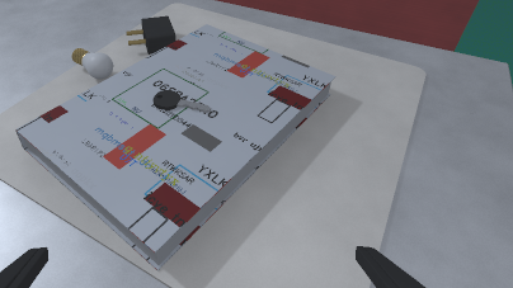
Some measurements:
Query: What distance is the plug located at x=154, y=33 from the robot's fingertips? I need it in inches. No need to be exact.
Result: 10 in
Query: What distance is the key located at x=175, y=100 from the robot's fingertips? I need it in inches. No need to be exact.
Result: 6 in
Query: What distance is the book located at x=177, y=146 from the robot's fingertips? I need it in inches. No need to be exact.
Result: 5 in
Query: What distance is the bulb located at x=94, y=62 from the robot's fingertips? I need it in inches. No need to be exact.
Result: 9 in
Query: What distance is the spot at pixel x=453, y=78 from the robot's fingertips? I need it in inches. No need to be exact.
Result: 12 in
